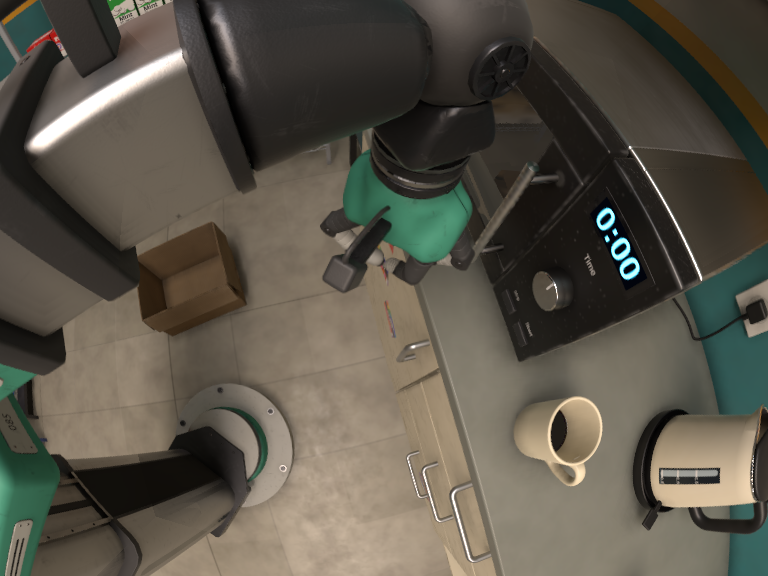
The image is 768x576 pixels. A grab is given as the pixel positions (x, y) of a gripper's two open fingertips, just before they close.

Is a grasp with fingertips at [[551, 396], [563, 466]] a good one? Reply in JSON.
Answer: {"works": true}

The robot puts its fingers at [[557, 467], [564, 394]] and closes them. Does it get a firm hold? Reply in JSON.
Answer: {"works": true}

